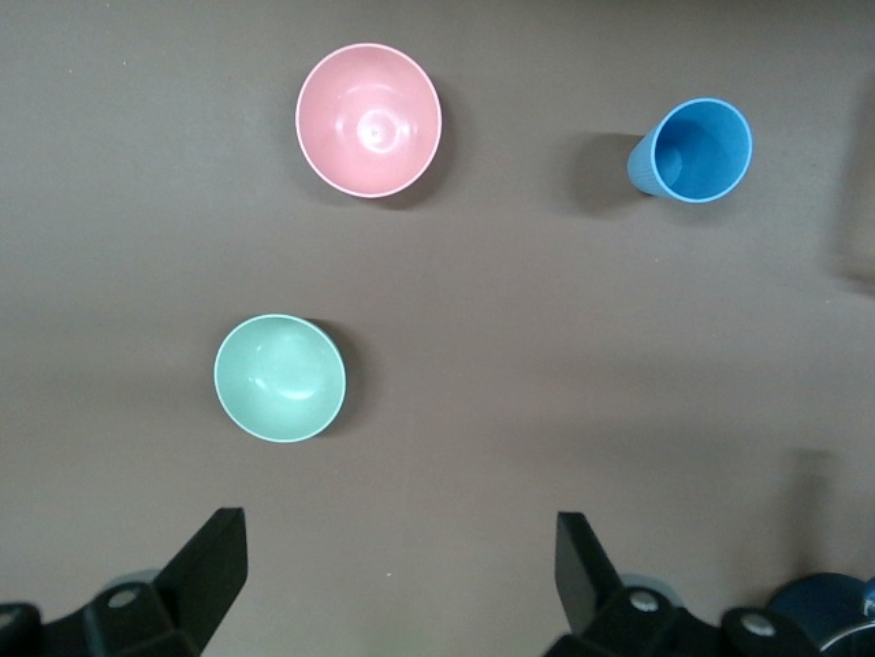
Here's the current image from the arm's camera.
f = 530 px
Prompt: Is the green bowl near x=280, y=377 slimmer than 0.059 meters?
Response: No.

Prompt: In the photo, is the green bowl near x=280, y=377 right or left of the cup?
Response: left

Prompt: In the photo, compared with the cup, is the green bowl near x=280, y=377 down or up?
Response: down

